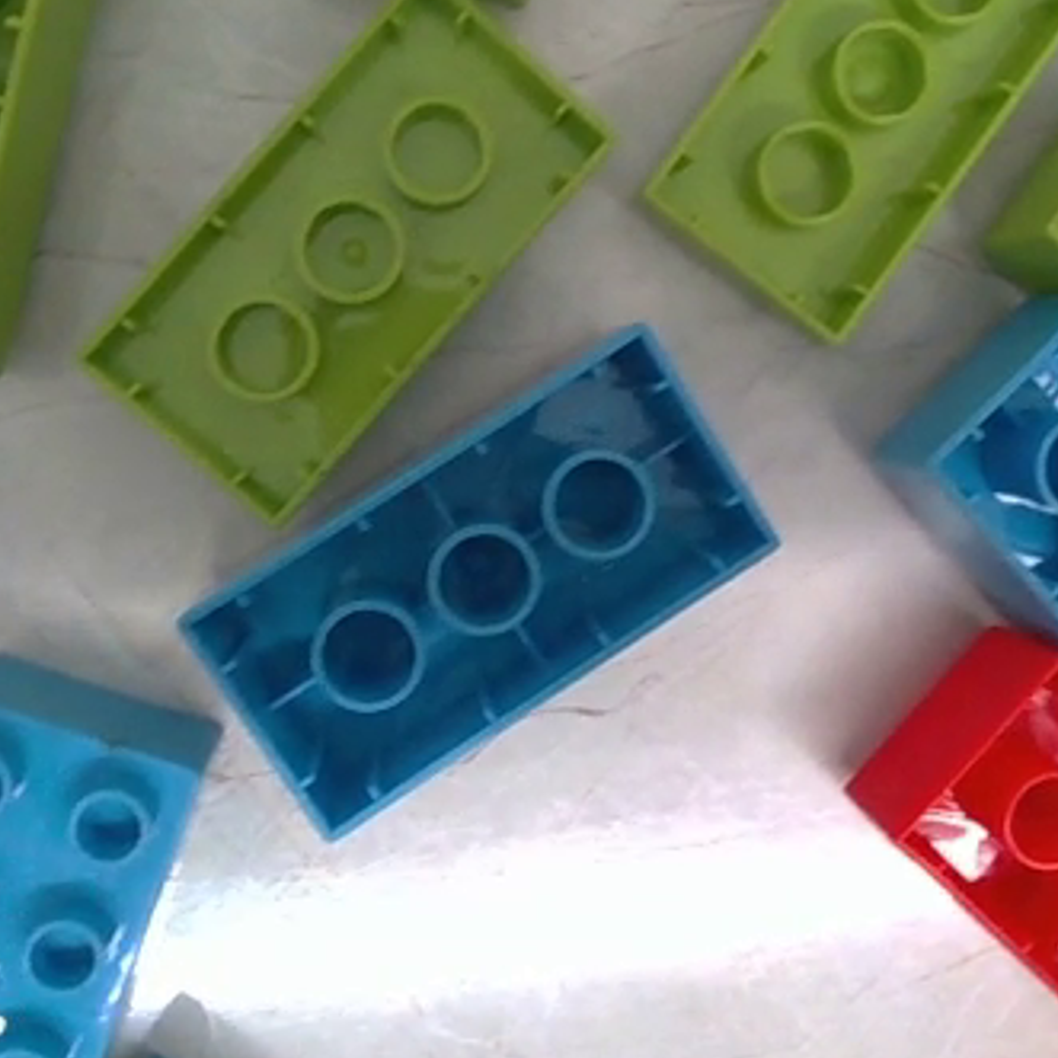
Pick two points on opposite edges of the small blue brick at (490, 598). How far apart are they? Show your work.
Actual span: about 3.2 cm
Opposite edges: (410, 472), (551, 693)
Span in the image = sqrt((551 - 410)^2 + (693 - 472)^2) = 262 px
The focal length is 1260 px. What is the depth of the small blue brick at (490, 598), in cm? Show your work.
Depth = focal length * actual span / span in the image = 1260 * 3.2 / 262 = 15.4 cm
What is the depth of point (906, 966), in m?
0.180
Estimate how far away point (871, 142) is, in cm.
16.2
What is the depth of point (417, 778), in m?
0.146
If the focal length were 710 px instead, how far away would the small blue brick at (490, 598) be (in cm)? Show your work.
Depth = focal length * actual span / span in the image = 710 * 3.2 / 262 = 8.7 cm
